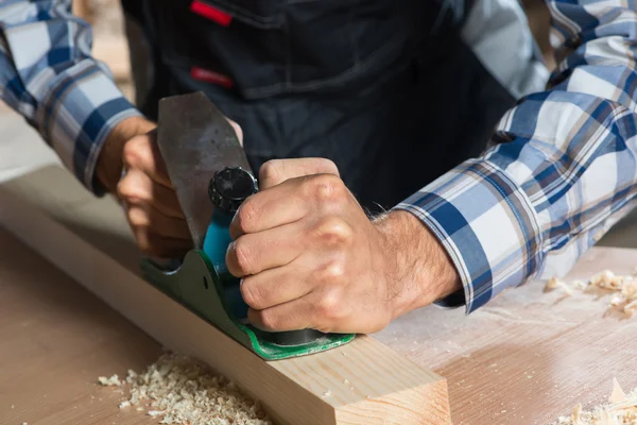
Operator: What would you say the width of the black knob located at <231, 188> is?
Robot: about 32 mm
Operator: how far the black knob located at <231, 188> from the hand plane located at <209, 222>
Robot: about 48 mm
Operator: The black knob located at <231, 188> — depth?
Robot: about 780 mm
